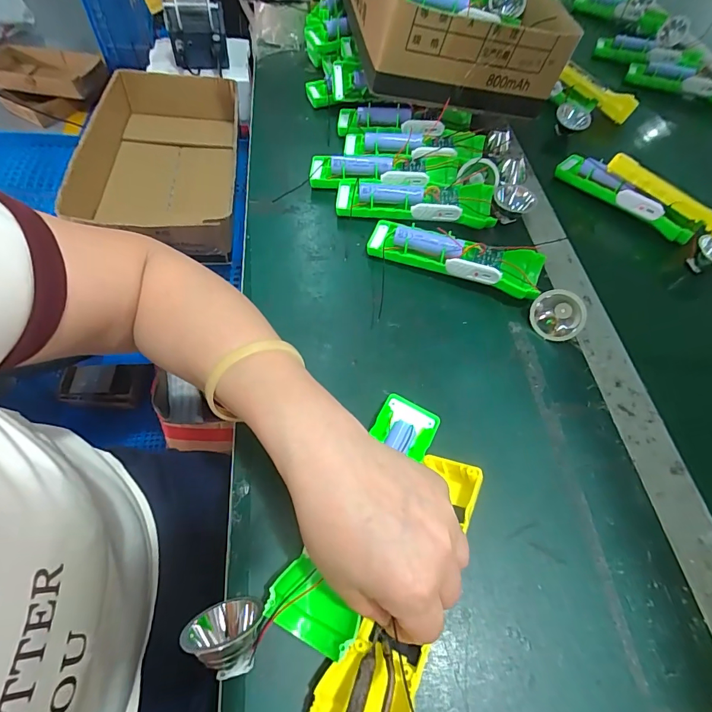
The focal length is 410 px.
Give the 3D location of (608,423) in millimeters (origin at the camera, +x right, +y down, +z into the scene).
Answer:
(204, 55, 332)

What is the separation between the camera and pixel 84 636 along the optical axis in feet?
0.616

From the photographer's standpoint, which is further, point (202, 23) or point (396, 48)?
point (202, 23)

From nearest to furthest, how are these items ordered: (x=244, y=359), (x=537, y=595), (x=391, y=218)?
1. (x=244, y=359)
2. (x=537, y=595)
3. (x=391, y=218)

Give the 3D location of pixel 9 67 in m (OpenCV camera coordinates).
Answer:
(-1.433, -1.193, 1.699)

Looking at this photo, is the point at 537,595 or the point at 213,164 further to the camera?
the point at 213,164

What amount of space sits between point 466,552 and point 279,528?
125mm

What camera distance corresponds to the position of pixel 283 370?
0.230 metres

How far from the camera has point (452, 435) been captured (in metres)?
0.317

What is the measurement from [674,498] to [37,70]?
238.8 centimetres

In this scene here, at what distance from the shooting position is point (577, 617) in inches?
10.20

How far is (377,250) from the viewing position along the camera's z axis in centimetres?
40.0

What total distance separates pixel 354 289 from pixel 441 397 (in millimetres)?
132

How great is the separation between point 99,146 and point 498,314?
30.63 inches

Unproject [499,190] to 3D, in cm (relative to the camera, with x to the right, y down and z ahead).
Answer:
(15.3, -17.7, 44.0)

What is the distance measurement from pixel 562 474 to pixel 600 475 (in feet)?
0.097

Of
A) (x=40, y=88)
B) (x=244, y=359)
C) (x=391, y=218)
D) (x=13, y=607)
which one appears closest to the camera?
(x=13, y=607)

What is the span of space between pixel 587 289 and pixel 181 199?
29.32 inches

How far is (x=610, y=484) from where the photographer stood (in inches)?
12.01

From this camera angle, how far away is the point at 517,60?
0.423 meters

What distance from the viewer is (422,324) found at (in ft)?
1.225

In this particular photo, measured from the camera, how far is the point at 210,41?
878mm
